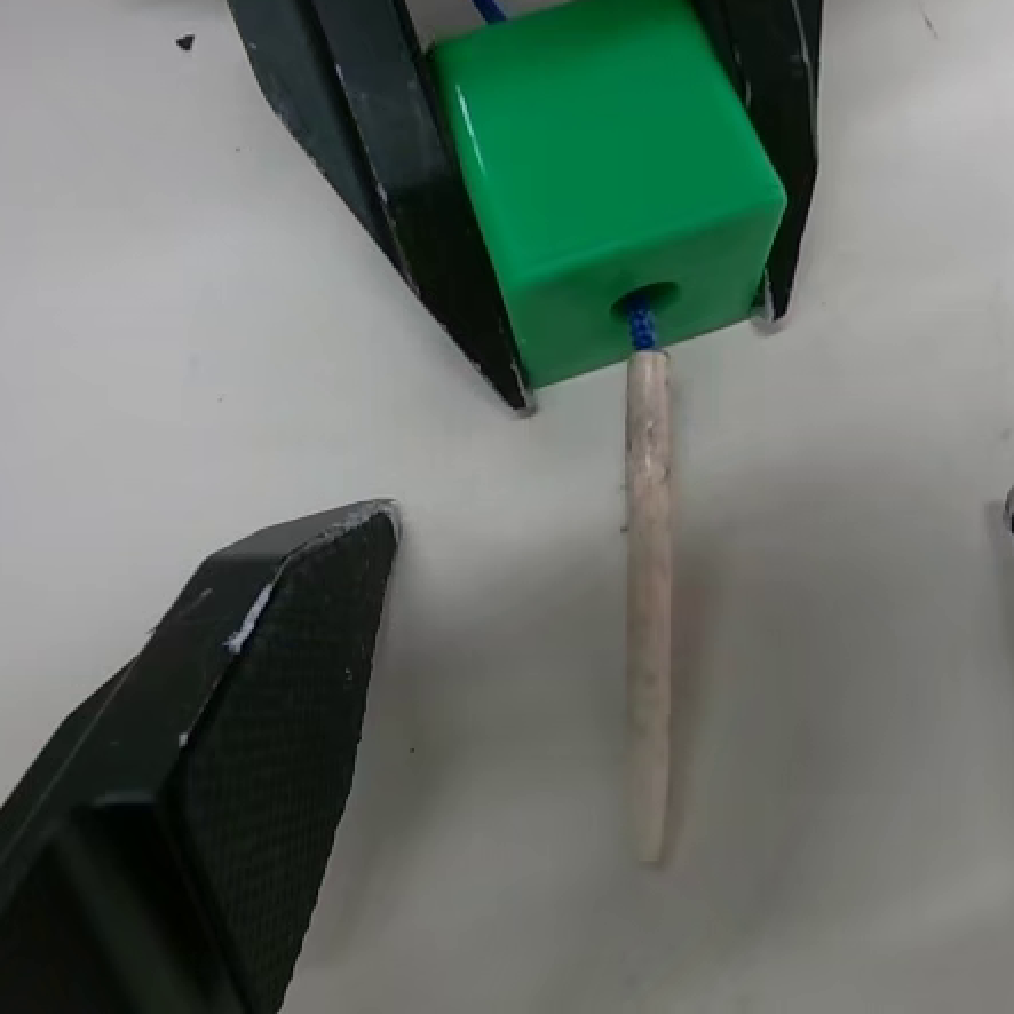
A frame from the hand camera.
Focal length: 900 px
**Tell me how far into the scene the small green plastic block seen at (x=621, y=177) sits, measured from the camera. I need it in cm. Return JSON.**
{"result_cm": 8}

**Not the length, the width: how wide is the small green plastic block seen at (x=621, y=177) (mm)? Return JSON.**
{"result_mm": 27}

